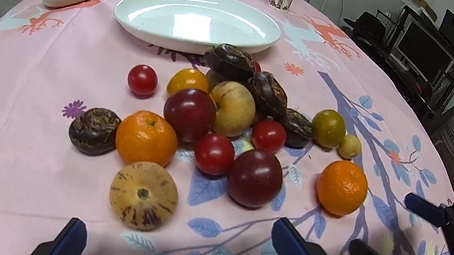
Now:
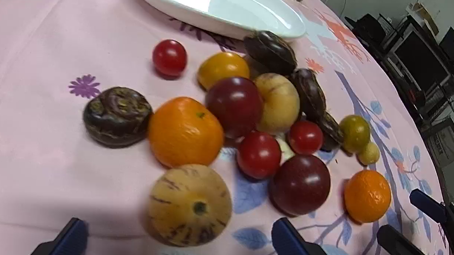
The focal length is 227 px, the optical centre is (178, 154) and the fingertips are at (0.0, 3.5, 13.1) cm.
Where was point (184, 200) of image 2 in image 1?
[130, 187]
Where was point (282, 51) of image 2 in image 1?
[235, 60]
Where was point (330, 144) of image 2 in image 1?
[299, 140]
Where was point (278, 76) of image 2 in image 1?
[231, 83]
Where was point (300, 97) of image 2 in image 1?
[255, 99]
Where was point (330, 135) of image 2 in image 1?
[295, 131]
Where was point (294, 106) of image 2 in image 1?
[246, 107]
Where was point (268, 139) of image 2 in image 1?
[220, 139]
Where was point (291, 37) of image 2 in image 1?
[262, 45]
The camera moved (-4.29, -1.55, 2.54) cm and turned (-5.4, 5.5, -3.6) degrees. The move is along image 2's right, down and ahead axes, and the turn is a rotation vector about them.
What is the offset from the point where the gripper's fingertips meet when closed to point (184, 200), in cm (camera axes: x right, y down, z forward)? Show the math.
In image 1: (130, 187)
Lens distortion: small
Without the rotation = (130, 187) rotated by (5.4, -5.5, 3.6) degrees = (106, 162)
Disparity in x = 106 − 184 = -78 px
Pixels from centre = 106 − 178 = -72 px
Depth = (focal length × move right − pixels from centre × move ahead) ÷ disparity = (227 × (-4.29) − (-72) × 2.54) ÷ (-78) = (-973.83 − (-182.88)) ÷ (-78) = -790.95 ÷ (-78) = 10.1 cm
Right of the camera = (x − centre x) × depth ÷ focal length = (184 − 178) × 10.1 ÷ 227 = 0.3 cm
Down from the camera = (y − centre y) × depth ÷ focal length = (200 − 154) × 10.1 ÷ 227 = 2.0 cm
From the fingertips = (right, down, depth) − fingertips = (0.3, 2.0, 10.1) − (0.0, 3.5, 13.1) = (0.3, -1.5, -3.0) cm
Between the fingers? no
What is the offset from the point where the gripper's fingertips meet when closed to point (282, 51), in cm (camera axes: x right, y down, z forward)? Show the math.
In image 1: (235, 60)
Lens distortion: too large to triangulate
Depth by eye ≈ 15.3 cm
Right of the camera ≈ 8.2 cm
Down from the camera ≈ -8.1 cm
From the fingertips = (right, down, depth) − fingertips = (8.2, -8.1, 15.3) − (0.0, 3.5, 13.1) = (8.2, -11.6, 2.2) cm
Between the fingers? no
